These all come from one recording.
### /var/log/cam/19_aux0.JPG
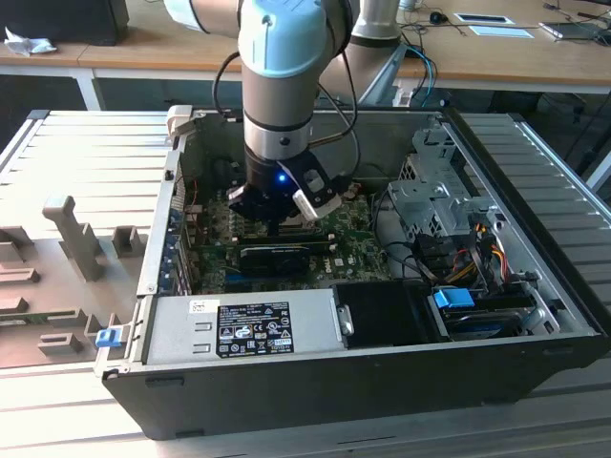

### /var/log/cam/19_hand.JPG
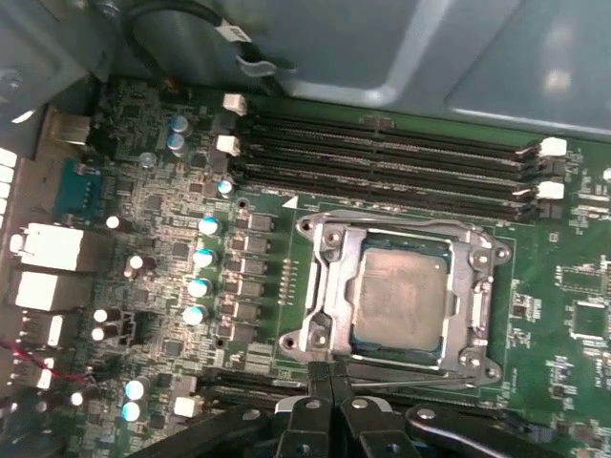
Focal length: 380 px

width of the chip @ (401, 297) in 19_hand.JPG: 41 mm.
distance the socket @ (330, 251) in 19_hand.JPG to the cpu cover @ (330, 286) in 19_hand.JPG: 16 mm.
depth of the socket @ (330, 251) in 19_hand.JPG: 178 mm.
